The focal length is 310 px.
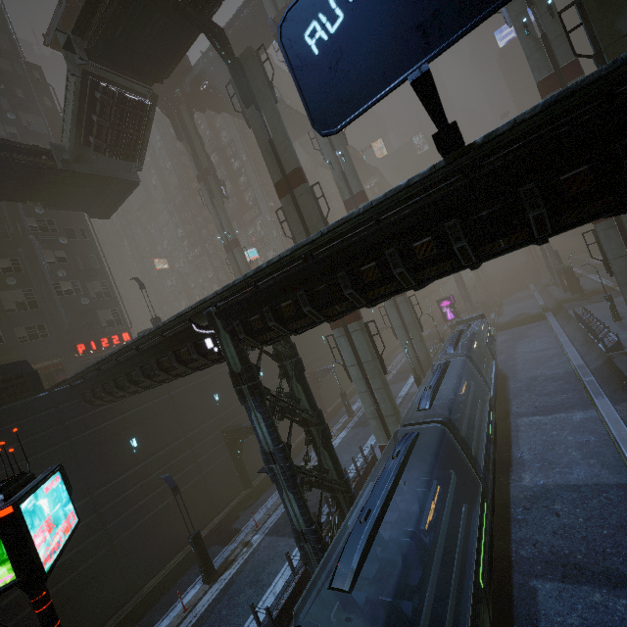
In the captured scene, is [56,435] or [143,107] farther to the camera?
[143,107]

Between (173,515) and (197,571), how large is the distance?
403 cm

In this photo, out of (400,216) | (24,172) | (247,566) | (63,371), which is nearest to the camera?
(400,216)

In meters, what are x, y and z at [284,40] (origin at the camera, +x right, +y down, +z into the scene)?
(-0.45, -4.29, 4.93)

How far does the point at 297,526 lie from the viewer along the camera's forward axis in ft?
36.4

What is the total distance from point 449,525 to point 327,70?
1427cm

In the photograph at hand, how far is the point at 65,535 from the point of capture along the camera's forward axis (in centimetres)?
683

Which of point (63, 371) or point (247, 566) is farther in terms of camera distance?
point (63, 371)

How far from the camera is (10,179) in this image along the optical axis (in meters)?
20.7

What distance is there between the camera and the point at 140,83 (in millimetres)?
21984

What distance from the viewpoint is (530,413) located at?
21.0 metres

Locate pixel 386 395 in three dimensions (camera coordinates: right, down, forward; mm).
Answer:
(4449, 4986, 19109)

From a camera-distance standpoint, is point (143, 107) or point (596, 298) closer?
point (143, 107)

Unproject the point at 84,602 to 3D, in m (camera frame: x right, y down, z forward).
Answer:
(-11.24, 14.22, 15.40)

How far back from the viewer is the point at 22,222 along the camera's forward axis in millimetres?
26562

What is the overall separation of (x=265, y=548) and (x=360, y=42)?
67.1 ft

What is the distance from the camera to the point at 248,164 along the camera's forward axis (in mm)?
57000

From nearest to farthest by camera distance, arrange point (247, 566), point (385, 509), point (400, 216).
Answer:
point (400, 216), point (385, 509), point (247, 566)

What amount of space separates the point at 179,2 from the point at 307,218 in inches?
503

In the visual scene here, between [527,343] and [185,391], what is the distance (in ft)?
114

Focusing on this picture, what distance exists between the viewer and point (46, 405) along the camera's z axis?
648 inches

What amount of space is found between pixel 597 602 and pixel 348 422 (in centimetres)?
2020

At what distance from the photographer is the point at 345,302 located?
27.1 ft
